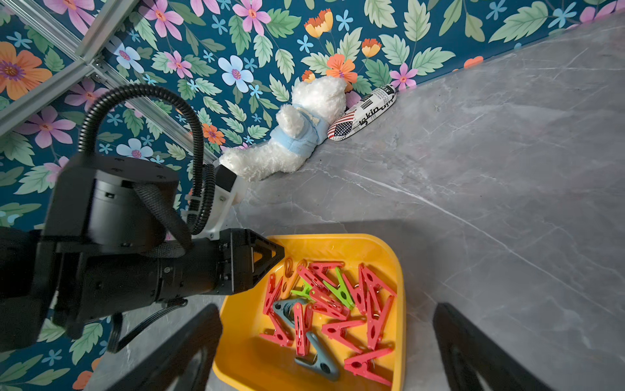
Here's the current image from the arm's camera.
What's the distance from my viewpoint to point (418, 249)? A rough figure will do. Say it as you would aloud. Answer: Twenty-eight centimetres
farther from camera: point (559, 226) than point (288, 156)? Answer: No
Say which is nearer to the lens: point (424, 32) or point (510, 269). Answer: Point (510, 269)
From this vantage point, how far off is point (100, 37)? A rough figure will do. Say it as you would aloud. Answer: Fifty centimetres
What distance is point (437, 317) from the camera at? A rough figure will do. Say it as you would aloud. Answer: Nine centimetres
